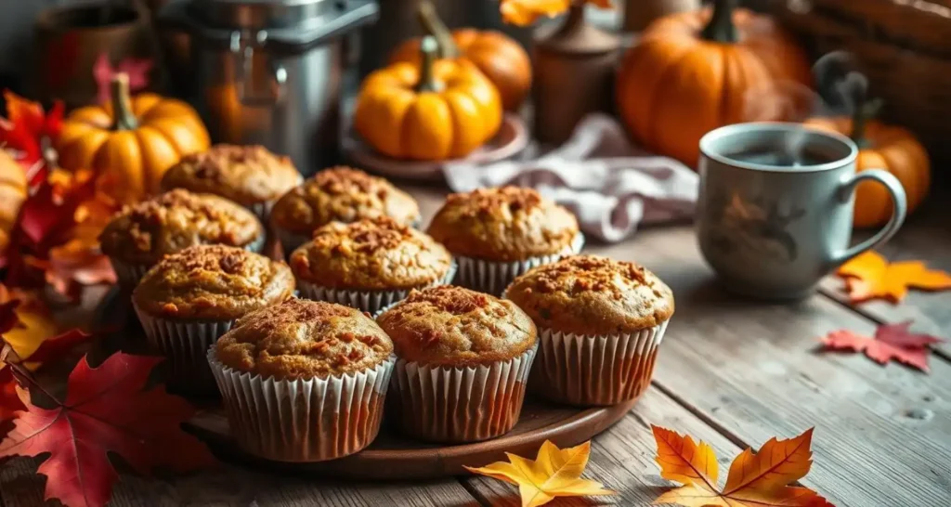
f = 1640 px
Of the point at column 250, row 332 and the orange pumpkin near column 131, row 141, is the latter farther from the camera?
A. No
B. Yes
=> B. Yes
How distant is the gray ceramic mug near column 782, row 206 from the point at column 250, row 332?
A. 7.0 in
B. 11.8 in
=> B. 11.8 in
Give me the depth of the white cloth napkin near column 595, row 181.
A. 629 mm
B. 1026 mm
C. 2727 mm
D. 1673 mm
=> B. 1026 mm
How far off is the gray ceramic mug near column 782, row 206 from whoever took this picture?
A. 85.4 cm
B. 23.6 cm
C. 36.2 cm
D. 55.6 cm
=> A. 85.4 cm
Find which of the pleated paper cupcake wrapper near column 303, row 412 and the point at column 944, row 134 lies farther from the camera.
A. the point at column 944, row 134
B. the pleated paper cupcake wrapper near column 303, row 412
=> A. the point at column 944, row 134
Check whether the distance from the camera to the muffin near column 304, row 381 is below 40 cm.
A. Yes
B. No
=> B. No
